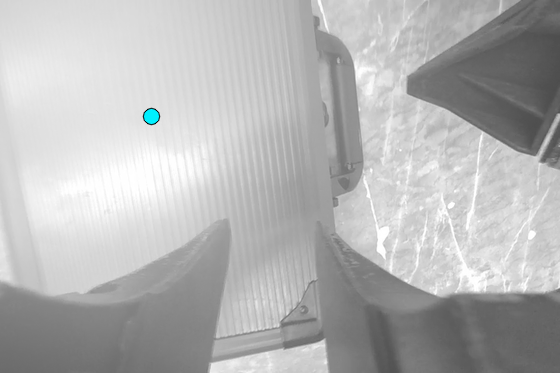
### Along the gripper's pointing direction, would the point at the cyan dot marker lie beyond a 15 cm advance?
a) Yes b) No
b

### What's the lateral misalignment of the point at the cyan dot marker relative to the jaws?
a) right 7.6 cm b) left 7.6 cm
b

